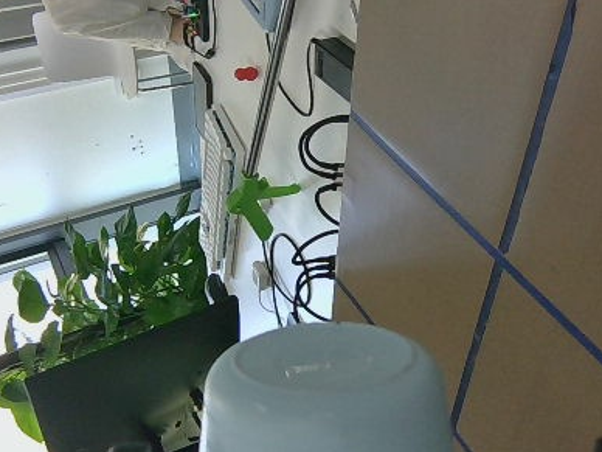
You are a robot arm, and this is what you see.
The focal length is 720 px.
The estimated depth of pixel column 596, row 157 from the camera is 45.8 cm.
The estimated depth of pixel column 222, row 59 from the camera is 122.8 cm.
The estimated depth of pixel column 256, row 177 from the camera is 103.0 cm.
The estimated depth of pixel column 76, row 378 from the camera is 101.7 cm.
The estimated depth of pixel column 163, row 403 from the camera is 114.9 cm.
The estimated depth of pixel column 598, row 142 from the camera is 45.4 cm.
